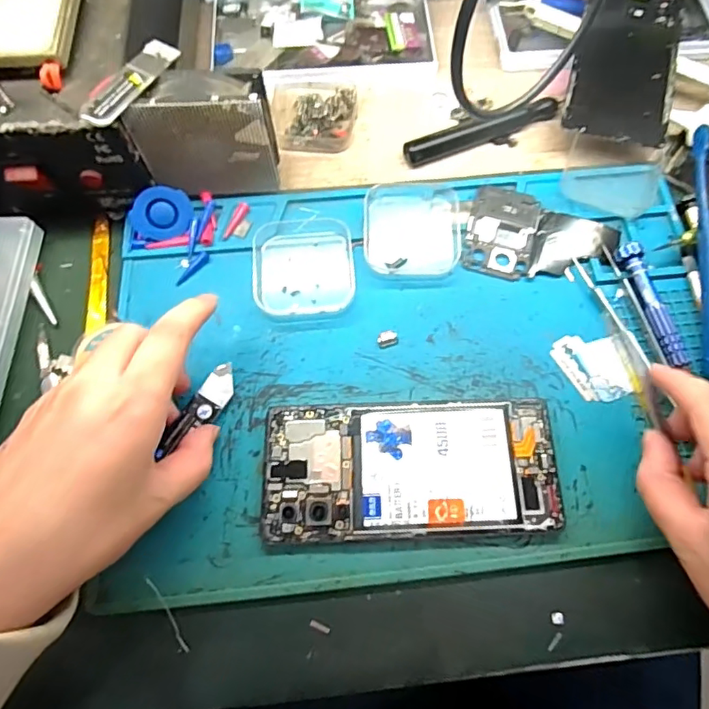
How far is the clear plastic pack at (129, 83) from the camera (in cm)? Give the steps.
Edges: (86, 123), (168, 44)
Physical size across the line of sight ≈ 6.3 cm
Size in the image = √((168 - 86)² + (123 - 44)²) = 114 px
Focal length ≈ 530 px
Depth = focal length × physical size / size in the image = 530 × 6.3 / 114 = 29.3 cm
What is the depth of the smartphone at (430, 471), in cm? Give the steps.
Edges: (264, 477), (556, 469)
Physical size across the line of sight ≈ 16.4 cm
Size in the image = √((556 - 264)² + (477 - 469)²) = 292 px
Depth = focal length × physical size / size in the image = 530 × 16.4 / 292 = 29.8 cm
